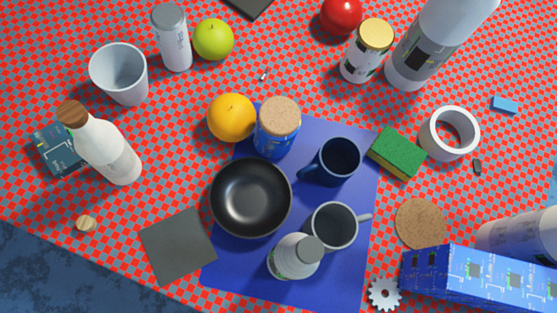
The distance between the lens and the cup at (120, 72) is 70.4 cm.
The distance between the lens and the coaster at (420, 223) is 69.0 cm.
The distance between the lens and the can at (367, 49) is 66.0 cm.
The distance between the lens and pixel (229, 130) is 64.0 cm.
The distance between the lens and the bottle at (295, 256) is 45.1 cm.
The distance between the lens and pixel (240, 47) is 76.5 cm.
The distance from the camera to pixel (540, 64) is 82.9 cm.
